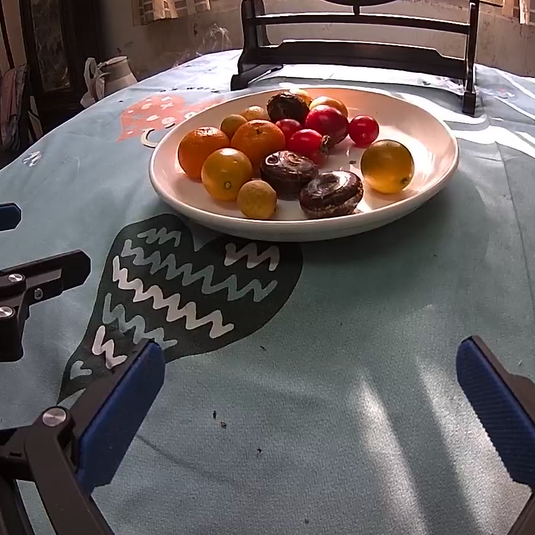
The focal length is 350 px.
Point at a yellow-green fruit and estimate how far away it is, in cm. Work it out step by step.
Pixel: (387, 166)
Edge pixels: (387, 139), (387, 195)
Span in pixels = 195 - 139 = 56 px
Actual span ≈ 4.0 cm
Depth = focal length × actual span / span in pixels = 350 × 4.0 / 56 = 25.0 cm
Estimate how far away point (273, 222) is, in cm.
19.0
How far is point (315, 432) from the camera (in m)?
0.137
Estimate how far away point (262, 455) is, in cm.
13.1
